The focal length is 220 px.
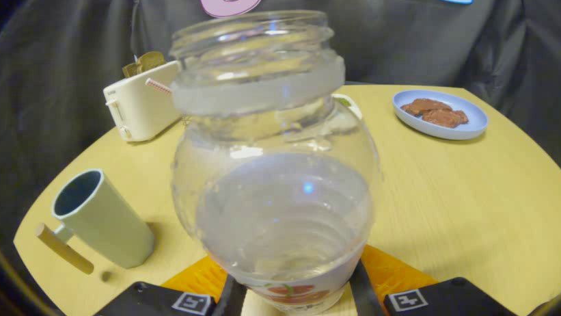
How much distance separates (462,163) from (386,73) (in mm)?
528

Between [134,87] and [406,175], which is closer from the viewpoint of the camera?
[406,175]

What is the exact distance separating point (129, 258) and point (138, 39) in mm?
1120

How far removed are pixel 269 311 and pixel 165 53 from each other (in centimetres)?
108.7

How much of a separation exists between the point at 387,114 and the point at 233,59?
44.2 cm

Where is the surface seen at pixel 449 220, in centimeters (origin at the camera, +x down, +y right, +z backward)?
(7.7, 17.5, -17.7)

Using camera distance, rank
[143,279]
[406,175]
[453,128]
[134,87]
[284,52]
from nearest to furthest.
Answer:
[284,52] → [143,279] → [406,175] → [453,128] → [134,87]

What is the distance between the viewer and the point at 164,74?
450mm

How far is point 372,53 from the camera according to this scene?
0.62m

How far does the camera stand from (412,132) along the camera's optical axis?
0.34 m

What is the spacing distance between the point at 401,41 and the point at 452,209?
658 millimetres

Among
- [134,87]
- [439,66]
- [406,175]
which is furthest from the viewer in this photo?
[439,66]

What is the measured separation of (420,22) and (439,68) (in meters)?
0.19

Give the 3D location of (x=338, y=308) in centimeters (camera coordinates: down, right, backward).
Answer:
(13.1, 4.0, -12.9)

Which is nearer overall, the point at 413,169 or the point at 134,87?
the point at 413,169

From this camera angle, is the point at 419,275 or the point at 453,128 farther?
the point at 453,128

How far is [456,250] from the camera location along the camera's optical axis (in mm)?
144

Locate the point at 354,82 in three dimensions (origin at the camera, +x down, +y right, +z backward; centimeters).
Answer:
(-29.9, 25.0, -70.2)

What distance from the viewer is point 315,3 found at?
563 millimetres

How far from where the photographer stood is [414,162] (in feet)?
0.90

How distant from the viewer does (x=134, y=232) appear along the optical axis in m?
0.18

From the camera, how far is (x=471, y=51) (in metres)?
0.46

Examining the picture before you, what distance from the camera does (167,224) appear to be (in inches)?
9.11
